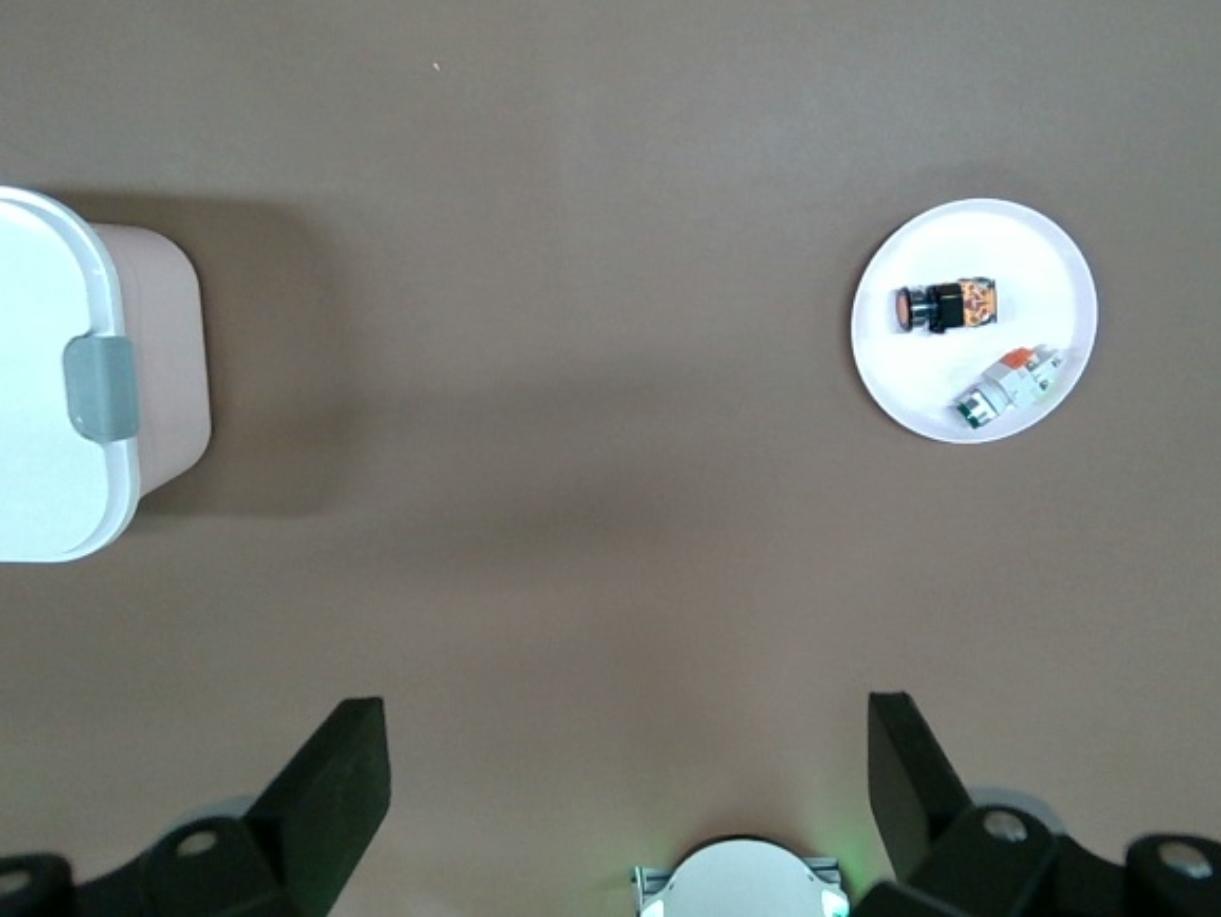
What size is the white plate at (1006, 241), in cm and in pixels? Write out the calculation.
True size ≈ 18.3 cm
Edges: (973, 199), (973, 442)
Apparent size = 442 - 199 = 243 px
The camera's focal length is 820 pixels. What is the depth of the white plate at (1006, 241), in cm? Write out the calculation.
Distance from the camera = focal length × true size / apparent size = 820 × 18.3 / 243 = 61.8 cm
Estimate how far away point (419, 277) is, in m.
0.637
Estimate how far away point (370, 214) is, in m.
0.628
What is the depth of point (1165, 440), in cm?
64.6
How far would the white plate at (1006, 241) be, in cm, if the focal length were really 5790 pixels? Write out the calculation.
Distance from the camera = focal length × true size / apparent size = 5790 × 18.3 / 243 = 436.0 cm
